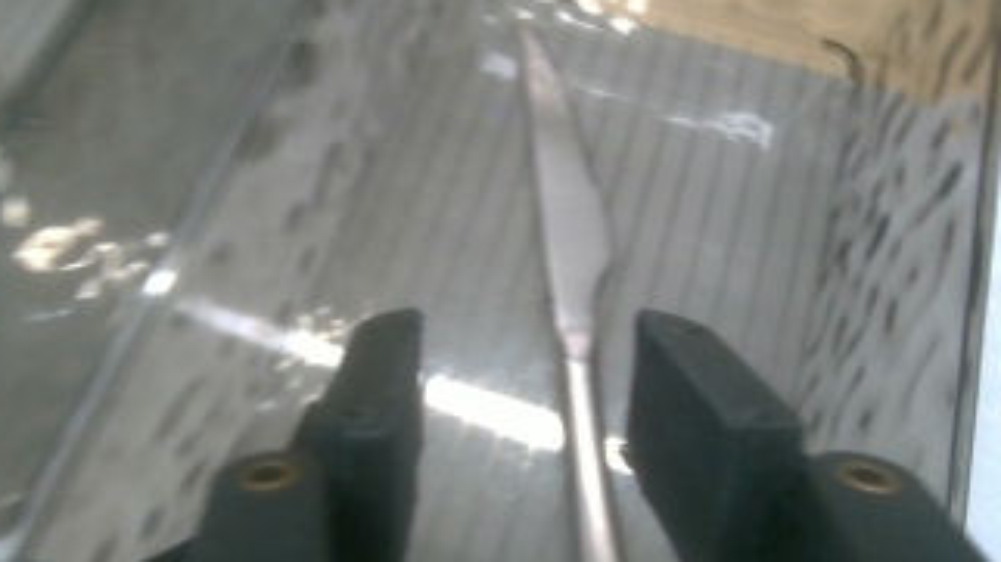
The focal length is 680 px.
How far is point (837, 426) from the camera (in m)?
0.168
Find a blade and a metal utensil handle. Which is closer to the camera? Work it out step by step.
Blade: at (579, 249), depth ≈ 21.4 cm
Metal utensil handle: at (595, 510), depth ≈ 18.8 cm
Compare the depths: 18.8 < 21.4
Closer to the camera: metal utensil handle
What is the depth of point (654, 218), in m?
0.218
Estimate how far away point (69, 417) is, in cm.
19.6
